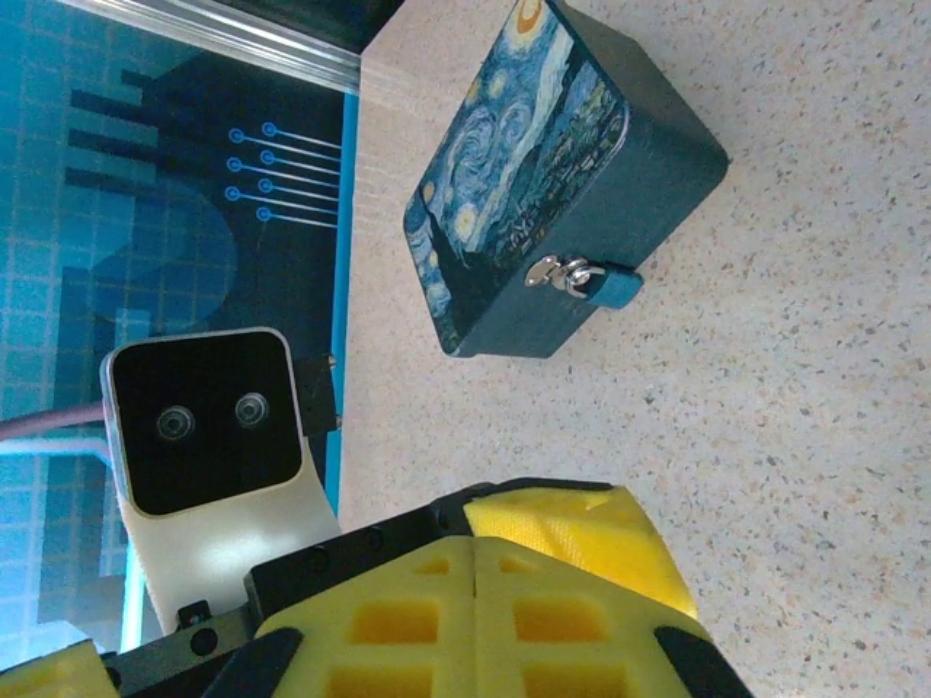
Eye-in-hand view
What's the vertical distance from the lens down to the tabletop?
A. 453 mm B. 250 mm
B. 250 mm
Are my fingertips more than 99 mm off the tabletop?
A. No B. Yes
B. Yes
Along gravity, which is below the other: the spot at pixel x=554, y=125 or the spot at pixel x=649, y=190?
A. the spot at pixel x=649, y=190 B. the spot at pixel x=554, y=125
A. the spot at pixel x=649, y=190
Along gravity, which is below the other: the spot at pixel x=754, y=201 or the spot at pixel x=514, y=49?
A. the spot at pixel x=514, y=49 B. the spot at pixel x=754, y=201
B. the spot at pixel x=754, y=201
